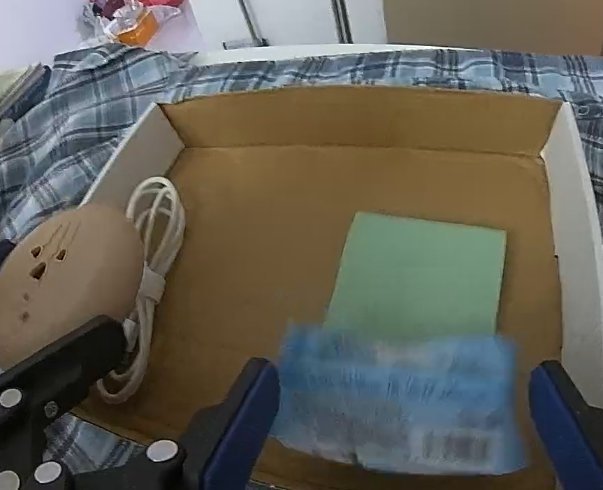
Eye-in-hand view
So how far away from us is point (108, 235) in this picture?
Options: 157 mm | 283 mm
157 mm
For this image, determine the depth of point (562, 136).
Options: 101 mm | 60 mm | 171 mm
171 mm
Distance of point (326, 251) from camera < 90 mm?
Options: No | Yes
No
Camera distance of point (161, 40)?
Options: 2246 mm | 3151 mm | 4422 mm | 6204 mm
2246 mm
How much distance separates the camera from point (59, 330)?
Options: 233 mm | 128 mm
128 mm
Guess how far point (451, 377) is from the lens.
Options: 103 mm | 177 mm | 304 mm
103 mm
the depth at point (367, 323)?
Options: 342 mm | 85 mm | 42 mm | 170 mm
170 mm
